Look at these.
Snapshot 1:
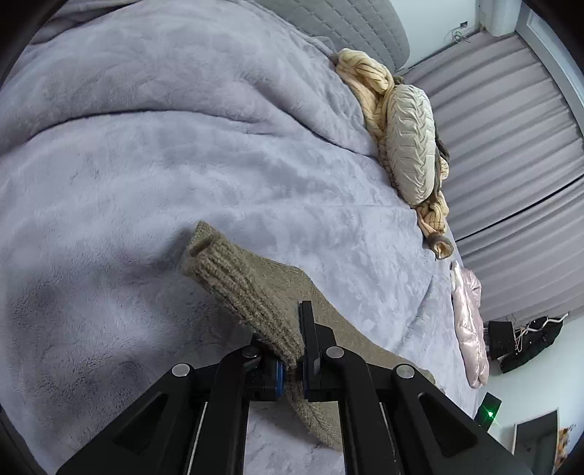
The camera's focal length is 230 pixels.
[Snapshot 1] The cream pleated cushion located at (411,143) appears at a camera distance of 45 cm.
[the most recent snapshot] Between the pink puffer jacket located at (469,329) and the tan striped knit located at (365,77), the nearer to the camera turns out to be the tan striped knit.
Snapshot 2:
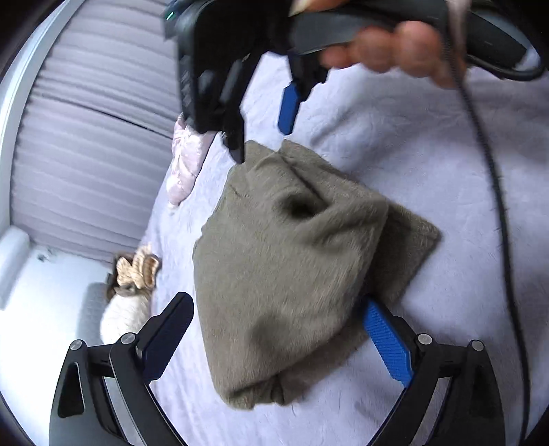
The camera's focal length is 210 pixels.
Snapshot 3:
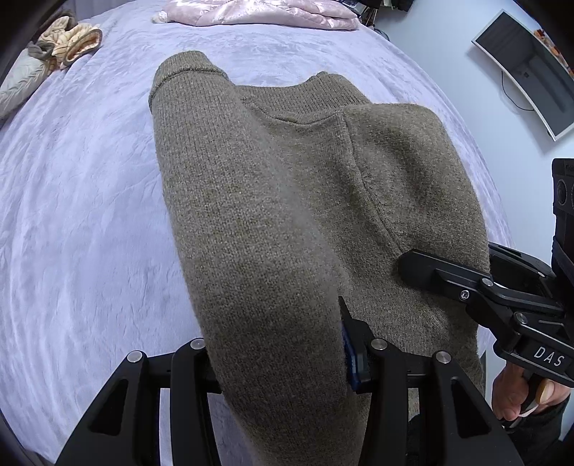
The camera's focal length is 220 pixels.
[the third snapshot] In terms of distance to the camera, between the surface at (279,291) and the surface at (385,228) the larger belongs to the surface at (385,228).
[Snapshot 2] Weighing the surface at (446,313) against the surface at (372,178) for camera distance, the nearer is the surface at (446,313).
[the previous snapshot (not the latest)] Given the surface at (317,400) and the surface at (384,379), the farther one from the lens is the surface at (317,400).
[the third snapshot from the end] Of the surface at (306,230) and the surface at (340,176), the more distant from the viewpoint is the surface at (340,176).
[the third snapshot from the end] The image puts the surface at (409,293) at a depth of 37 cm.
